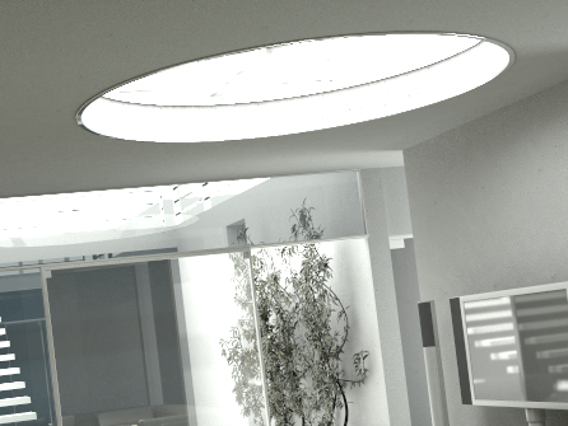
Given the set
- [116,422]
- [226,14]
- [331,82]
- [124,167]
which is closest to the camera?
[226,14]

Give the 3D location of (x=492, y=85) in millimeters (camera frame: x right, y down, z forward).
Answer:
(1244, -759, 7122)

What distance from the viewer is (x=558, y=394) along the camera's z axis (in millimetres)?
7128

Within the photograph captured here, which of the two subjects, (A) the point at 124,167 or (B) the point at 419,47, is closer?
(B) the point at 419,47

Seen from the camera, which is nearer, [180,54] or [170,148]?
[180,54]

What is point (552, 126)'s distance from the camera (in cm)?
743

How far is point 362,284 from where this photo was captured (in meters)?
10.2

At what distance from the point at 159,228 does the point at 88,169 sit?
1.31 m

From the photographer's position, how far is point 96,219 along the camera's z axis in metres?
9.20

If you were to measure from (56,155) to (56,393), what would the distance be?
90.2 inches

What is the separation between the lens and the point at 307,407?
1074 cm

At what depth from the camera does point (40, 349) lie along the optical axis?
889 centimetres

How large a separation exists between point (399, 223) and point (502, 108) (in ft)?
7.90

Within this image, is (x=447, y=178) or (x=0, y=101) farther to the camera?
(x=447, y=178)

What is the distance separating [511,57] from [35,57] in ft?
8.79

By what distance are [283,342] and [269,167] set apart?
337 centimetres

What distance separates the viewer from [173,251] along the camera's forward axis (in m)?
9.39

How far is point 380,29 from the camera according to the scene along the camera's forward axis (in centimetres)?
539

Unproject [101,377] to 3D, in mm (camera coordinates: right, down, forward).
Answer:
(-1473, 1326, 8987)

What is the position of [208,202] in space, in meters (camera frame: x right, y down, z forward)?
(-0.64, -0.09, 9.56)

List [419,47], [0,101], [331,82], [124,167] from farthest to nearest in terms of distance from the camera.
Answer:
1. [124,167]
2. [331,82]
3. [419,47]
4. [0,101]

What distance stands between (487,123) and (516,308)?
1383mm

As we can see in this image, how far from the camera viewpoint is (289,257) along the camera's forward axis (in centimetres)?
1074
